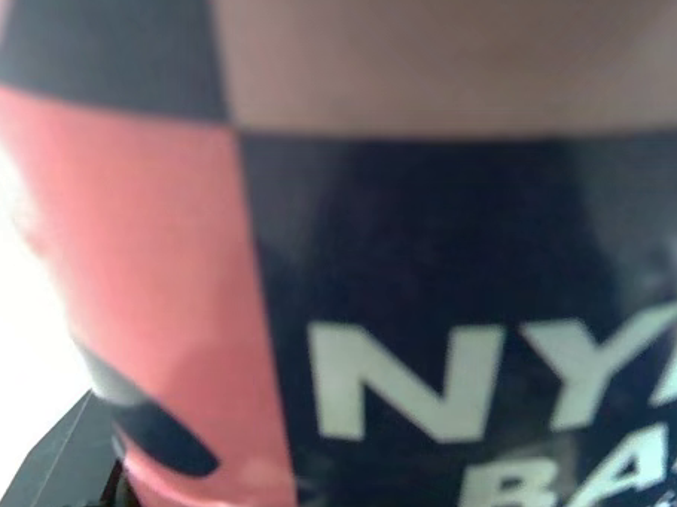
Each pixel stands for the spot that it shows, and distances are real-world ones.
pixel column 546, row 197 to pixel column 293, row 107 dist: 1.7 cm
pixel column 319, row 208 depth from viewpoint: 3.9 cm
pixel column 131, row 217 z-depth: 4.2 cm
pixel column 573, row 72 z-depth: 3.4 cm
